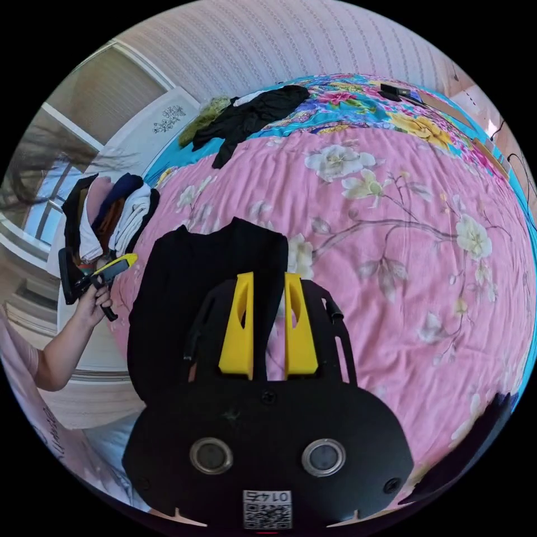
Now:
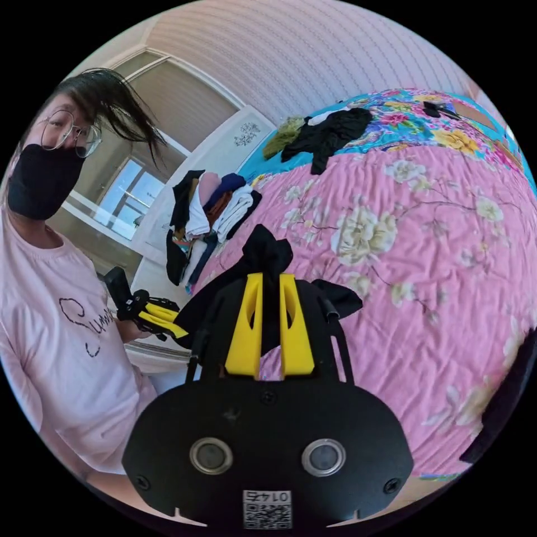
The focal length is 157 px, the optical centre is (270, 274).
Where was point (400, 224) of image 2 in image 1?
[320, 260]
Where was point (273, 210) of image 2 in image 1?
[164, 220]
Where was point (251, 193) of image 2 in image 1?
[150, 195]
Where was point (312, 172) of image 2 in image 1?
[213, 165]
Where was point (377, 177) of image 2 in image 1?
[291, 171]
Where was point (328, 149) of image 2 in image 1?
[240, 133]
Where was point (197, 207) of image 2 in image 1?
[85, 226]
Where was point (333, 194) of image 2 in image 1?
[226, 200]
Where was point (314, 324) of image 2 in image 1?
on the gripper
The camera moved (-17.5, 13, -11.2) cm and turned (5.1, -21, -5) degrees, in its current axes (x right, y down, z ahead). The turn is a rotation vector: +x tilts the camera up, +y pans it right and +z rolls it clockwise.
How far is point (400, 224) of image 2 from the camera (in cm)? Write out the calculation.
Match in image 1: (320, 260)
Lens distortion: too large to triangulate
Estimated depth ≈ 29.5 cm
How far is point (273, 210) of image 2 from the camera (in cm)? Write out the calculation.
Match in image 1: (164, 220)
Lens distortion: too large to triangulate
Estimated depth ≈ 68.0 cm
